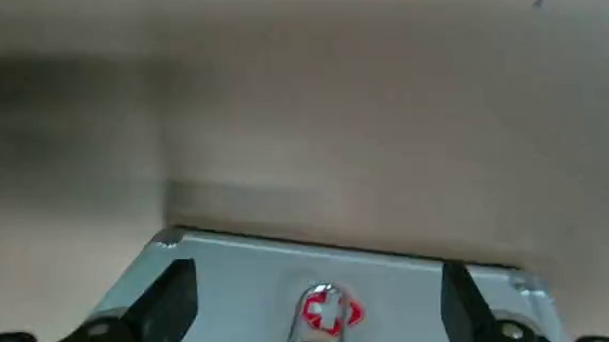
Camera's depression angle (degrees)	56
